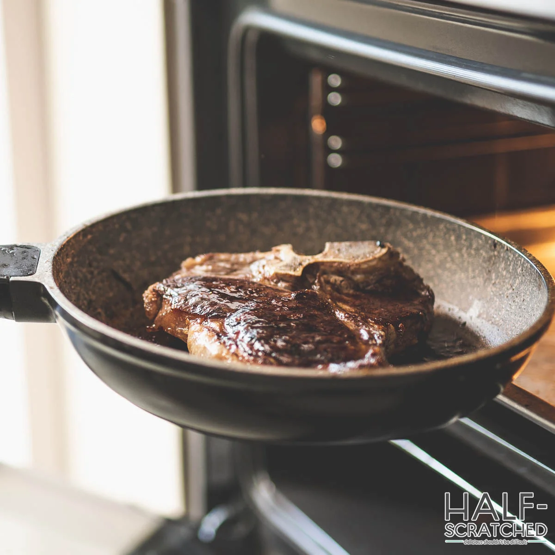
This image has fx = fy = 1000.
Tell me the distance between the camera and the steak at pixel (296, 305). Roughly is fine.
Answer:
~540 millimeters.
